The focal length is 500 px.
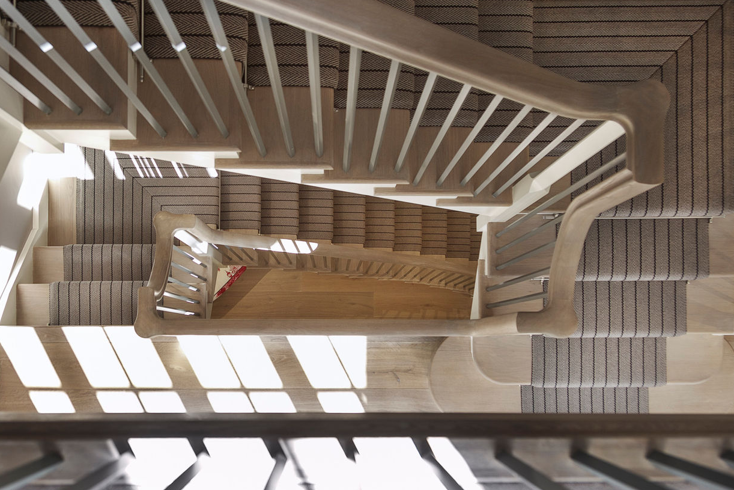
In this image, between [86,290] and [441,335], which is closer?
[441,335]

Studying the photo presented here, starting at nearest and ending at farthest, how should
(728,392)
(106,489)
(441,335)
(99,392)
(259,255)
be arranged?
(106,489) < (441,335) < (99,392) < (728,392) < (259,255)

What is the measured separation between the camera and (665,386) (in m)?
3.27

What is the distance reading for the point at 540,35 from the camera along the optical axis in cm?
277

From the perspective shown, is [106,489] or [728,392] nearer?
[106,489]

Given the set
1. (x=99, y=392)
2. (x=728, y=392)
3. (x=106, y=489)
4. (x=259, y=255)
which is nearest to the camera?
(x=106, y=489)

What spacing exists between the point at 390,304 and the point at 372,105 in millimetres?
2688

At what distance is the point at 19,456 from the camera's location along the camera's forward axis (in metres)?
0.69

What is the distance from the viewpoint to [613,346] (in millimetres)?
3089

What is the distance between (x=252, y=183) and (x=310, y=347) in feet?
4.26

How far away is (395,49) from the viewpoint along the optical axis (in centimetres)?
107

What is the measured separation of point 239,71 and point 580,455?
169cm

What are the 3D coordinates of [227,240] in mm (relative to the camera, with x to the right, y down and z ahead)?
(-797, -25, 2814)

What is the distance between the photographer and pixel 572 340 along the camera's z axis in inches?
120

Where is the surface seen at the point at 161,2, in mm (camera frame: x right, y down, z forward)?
(-426, -503, 1003)

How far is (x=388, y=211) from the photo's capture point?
419cm

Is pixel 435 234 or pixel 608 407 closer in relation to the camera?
pixel 608 407

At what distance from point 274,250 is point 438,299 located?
5.78 ft

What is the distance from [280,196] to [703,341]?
9.39 ft

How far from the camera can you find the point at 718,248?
9.64 feet

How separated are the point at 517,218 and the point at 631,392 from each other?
137 cm

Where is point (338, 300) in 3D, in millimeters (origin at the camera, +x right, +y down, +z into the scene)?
(-261, 486, 4463)

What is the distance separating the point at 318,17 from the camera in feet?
3.23
